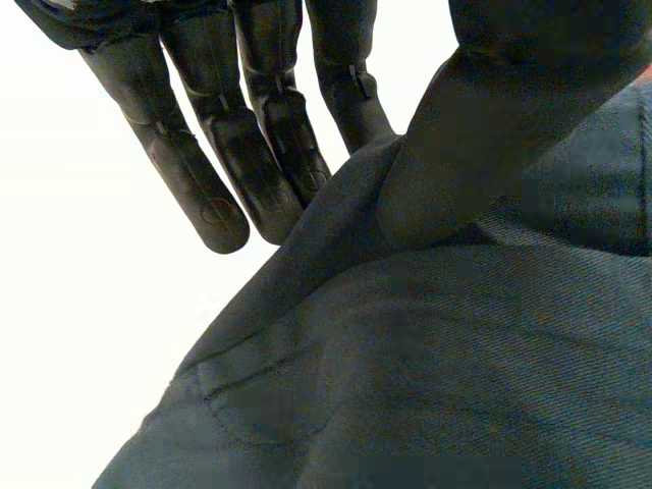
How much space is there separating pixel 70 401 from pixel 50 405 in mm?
21

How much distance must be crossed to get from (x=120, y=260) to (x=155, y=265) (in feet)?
0.135

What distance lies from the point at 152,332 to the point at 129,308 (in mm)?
43

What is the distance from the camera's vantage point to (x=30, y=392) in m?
0.465

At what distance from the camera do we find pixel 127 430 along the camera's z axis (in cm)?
51.0

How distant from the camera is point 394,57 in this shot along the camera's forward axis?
644 millimetres

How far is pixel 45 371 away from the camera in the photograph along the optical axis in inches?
18.51

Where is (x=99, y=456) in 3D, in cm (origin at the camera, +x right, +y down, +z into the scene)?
(-28.6, 26.3, 49.8)

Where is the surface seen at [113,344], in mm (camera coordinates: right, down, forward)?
(-269, 122, 501)

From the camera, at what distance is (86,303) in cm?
48.5

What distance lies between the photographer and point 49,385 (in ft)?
1.551

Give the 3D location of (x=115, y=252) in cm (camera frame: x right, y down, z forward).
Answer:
(-26.5, 0.5, 49.9)

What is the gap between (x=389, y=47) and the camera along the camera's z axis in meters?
0.642

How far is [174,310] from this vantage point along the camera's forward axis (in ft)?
1.740

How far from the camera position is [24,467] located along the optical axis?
0.466m

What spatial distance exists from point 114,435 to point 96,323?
0.146 metres
